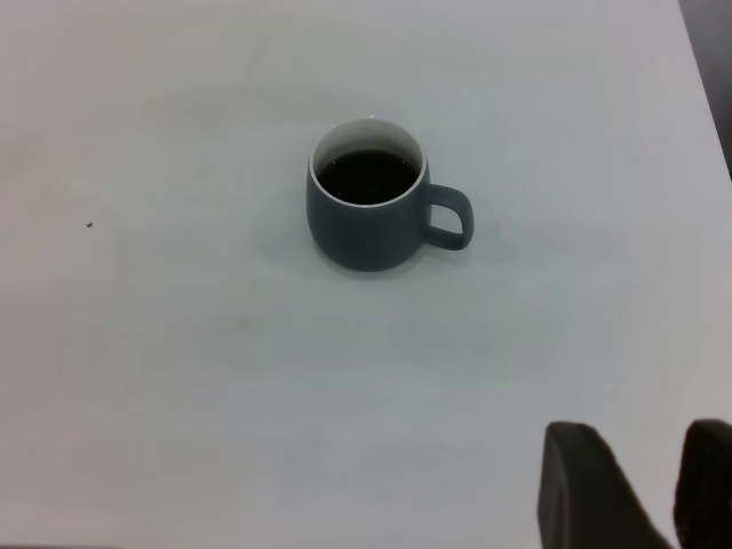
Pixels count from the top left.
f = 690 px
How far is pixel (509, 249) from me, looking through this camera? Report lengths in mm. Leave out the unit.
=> 553
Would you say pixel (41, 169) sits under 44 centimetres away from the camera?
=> No.
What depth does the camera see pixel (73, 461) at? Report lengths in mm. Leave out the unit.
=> 464
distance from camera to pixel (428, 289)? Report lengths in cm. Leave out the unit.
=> 53.3
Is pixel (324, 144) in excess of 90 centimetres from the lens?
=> No.
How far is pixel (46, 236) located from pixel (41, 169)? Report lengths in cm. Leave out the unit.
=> 6.7
